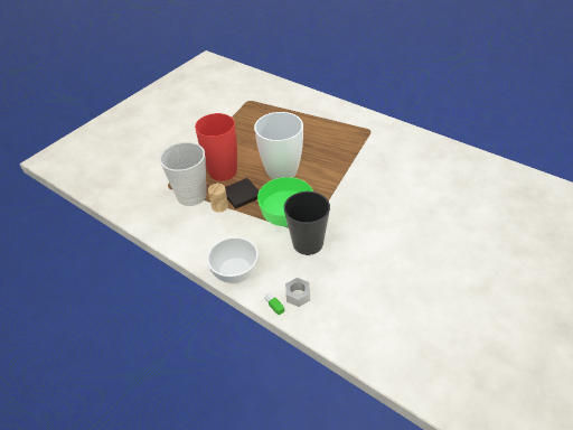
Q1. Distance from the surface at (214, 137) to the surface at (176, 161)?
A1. 9.5 centimeters

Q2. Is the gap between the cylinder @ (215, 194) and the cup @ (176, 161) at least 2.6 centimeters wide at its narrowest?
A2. nope

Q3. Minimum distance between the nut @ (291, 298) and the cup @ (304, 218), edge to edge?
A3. 6.2 centimeters

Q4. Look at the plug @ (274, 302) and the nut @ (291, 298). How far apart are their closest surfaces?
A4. 1.2 centimeters

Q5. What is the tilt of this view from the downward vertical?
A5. 45 degrees

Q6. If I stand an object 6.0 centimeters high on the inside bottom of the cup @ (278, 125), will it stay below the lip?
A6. yep

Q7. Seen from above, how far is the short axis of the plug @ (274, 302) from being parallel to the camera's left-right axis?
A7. 33 degrees

